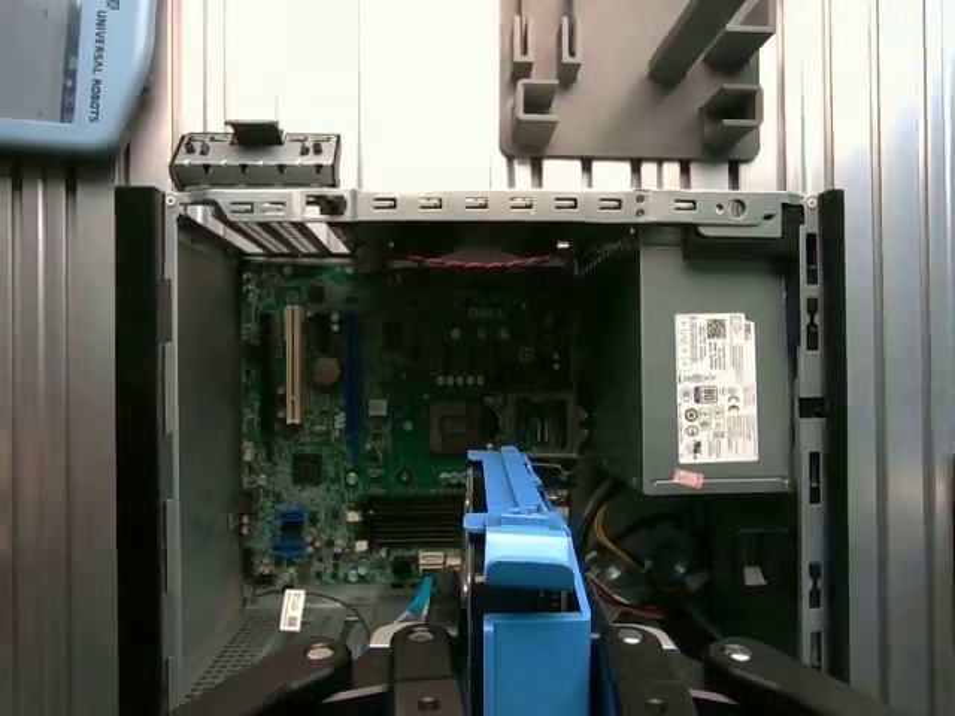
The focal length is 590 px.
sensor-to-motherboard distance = 44.0 cm
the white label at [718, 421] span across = 4.2 cm
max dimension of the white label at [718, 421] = 7.7 cm
